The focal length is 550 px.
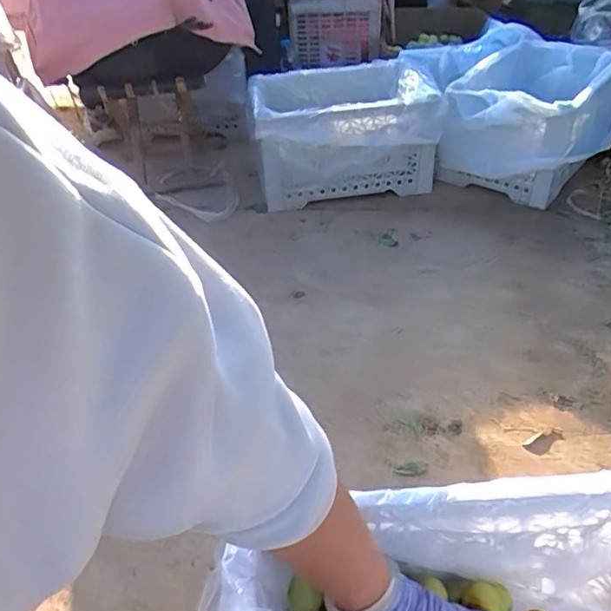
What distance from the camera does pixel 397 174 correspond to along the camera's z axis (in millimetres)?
1358

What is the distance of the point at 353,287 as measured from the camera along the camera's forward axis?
1134 mm

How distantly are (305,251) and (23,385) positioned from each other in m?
1.080

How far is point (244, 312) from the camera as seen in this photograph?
0.287 m

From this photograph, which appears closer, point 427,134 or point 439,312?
point 439,312

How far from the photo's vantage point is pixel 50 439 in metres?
0.182

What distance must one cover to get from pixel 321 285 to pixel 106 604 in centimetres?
68.8

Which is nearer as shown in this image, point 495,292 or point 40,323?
point 40,323

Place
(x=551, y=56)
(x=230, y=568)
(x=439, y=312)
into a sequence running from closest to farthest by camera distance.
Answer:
(x=230, y=568) < (x=439, y=312) < (x=551, y=56)

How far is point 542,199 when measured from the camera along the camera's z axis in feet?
4.420

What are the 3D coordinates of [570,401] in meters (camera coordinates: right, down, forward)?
(0.426, 0.154, 0.884)

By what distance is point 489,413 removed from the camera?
0.877 m

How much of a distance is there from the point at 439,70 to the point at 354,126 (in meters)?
0.455

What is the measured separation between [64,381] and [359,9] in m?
1.626

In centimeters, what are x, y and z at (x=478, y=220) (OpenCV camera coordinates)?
(40.6, -19.8, 129.2)

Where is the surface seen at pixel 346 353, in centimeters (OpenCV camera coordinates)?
(7.4, 8.6, 98.0)

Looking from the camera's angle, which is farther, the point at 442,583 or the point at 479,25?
the point at 479,25

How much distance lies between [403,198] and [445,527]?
0.984 m

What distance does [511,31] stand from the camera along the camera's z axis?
161.8 centimetres

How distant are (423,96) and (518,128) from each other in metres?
0.251

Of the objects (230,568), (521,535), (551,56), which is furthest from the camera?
(551,56)

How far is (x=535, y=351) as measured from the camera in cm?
97.6

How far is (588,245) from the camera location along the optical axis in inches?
48.29
